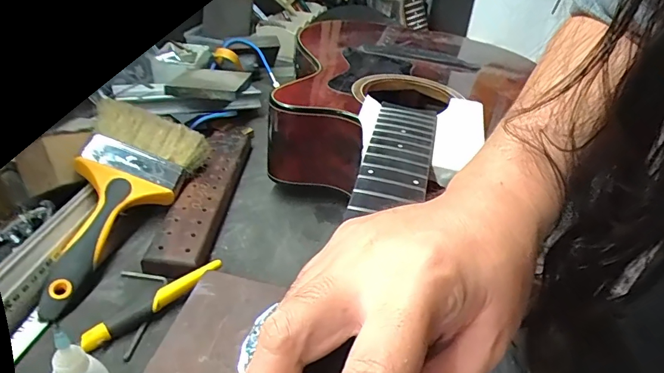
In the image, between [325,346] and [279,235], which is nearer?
[325,346]

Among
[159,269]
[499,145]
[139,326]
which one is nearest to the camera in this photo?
[499,145]

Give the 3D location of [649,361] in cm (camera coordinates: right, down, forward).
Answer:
(34.4, 19.0, 47.2)

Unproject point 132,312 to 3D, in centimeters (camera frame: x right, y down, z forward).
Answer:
(-16.0, 10.1, 34.9)

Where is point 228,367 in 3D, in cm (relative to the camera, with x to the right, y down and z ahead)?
(-7.2, 12.7, 30.5)

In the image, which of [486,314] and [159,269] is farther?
[159,269]

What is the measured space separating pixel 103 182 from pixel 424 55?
443mm

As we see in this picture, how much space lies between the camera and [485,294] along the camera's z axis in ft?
0.60

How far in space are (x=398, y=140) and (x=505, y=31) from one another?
925 millimetres

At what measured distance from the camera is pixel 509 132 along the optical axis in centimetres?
24.5

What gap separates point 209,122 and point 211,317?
0.35m

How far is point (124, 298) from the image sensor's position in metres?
0.38

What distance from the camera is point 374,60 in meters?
0.58

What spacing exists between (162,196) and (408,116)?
0.26 metres

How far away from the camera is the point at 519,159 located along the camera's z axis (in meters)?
0.25

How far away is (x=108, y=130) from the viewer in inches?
18.21

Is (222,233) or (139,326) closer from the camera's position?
(139,326)

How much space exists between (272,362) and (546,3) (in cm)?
118.8

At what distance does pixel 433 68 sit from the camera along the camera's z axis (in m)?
0.58

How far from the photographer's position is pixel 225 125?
0.63 metres

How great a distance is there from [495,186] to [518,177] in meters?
0.01

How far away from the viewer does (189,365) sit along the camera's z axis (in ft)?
0.99

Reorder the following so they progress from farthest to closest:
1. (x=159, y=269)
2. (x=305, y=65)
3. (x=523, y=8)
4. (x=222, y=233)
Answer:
(x=523, y=8)
(x=305, y=65)
(x=222, y=233)
(x=159, y=269)
